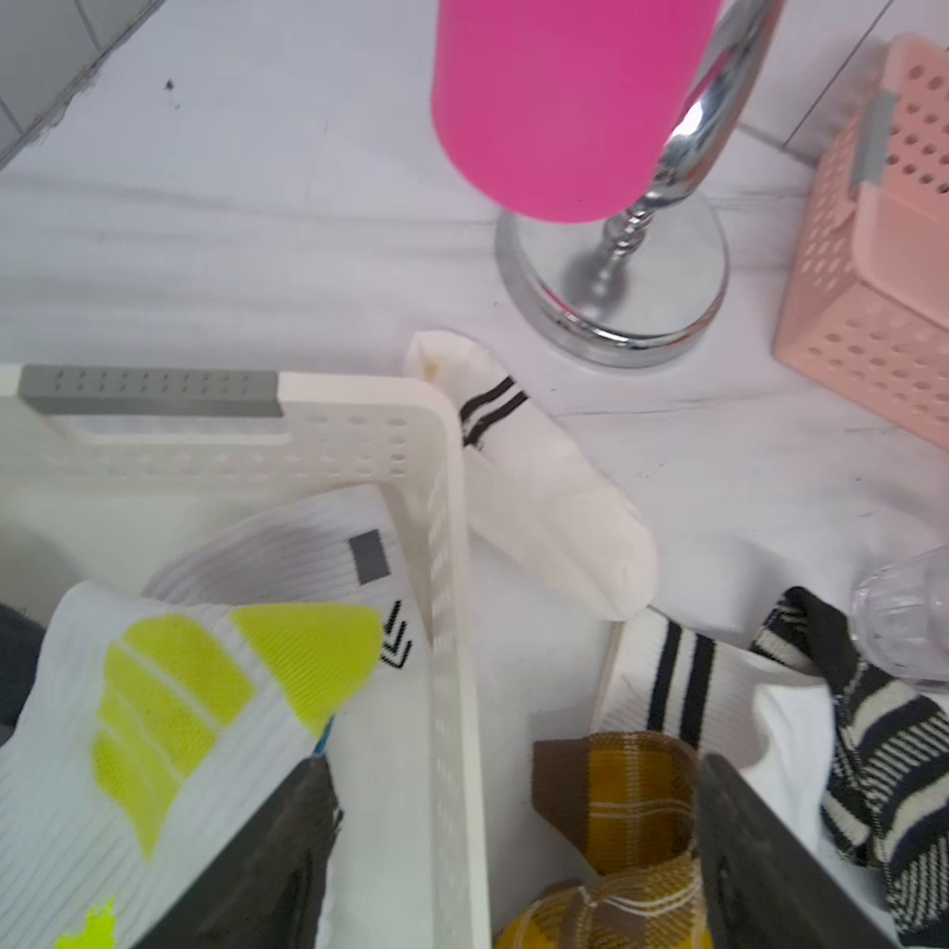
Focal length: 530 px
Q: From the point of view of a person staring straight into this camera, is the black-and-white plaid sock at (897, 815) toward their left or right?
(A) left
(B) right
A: A
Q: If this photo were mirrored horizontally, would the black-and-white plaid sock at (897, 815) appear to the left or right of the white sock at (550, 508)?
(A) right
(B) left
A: B
